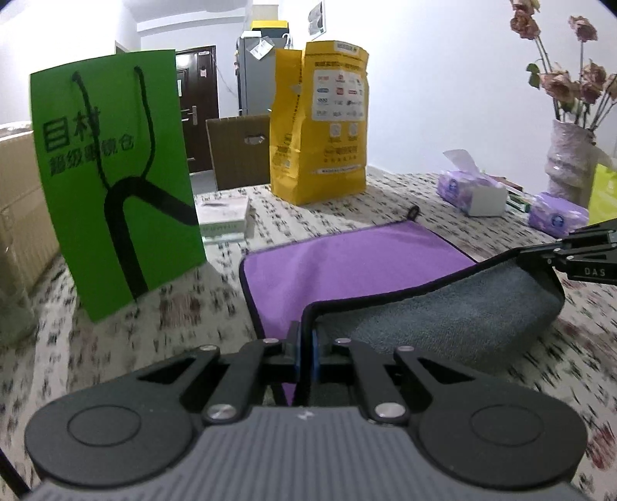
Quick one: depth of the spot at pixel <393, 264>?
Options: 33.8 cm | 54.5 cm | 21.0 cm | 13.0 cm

33.8 cm

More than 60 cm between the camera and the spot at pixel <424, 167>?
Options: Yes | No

Yes

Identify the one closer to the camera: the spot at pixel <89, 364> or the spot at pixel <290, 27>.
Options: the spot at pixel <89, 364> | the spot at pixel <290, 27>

the spot at pixel <89, 364>

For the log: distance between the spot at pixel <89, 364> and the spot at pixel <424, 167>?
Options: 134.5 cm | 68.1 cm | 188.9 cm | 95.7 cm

134.5 cm

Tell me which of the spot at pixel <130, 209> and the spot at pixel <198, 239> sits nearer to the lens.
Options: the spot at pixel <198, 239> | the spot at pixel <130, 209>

the spot at pixel <130, 209>

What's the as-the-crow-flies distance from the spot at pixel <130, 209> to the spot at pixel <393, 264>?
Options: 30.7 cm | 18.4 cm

30.7 cm

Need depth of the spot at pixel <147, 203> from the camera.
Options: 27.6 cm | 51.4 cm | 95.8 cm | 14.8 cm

27.6 cm

